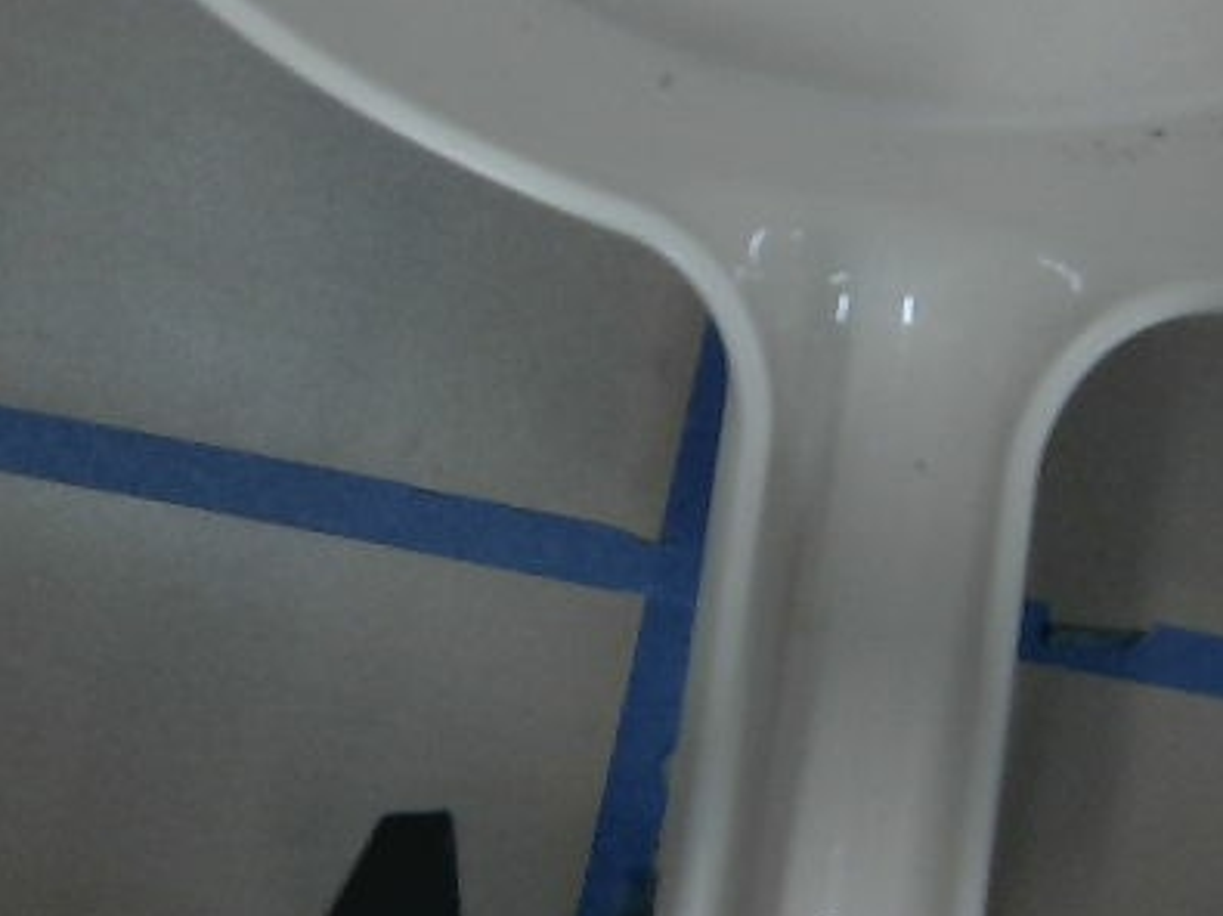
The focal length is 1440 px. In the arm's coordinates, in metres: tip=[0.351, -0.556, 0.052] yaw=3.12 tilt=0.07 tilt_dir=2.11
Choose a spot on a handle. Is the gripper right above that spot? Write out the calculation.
Handle: pixel (902, 363)
Where the gripper would land: (853, 856)
Gap right in the image ≈ 0.005 m
Gap up in the image ≈ 0.058 m
Image right, in the arm's axes = (cos(yaw), sin(yaw)) = (cos(3.12), sin(3.12)) = (-1.000, 0.022)
Image up, in the arm's axes = (-sin(yaw), cos(yaw)) = (-0.022, -1.000)
Move = gap right · image right + gap up · image up = 0.005 · (-1.000, 0.022) + 0.058 · (-0.022, -1.000) = (-0.006, -0.058) m
New position = tip + move = (0.351, -0.556) + (-0.006, -0.058) = (0.345, -0.614) m
Length of the move = √((-0.006)² + (-0.058)²) = 0.058 m
Lined up (within 0.02 m)? 0.058 ≥ 0.02, so no
